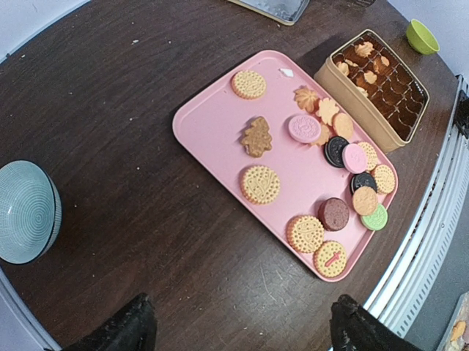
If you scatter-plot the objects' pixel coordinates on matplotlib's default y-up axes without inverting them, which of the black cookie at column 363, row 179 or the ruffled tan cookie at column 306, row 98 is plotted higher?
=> The black cookie
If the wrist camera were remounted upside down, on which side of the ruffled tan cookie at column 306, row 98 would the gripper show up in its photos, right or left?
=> Right
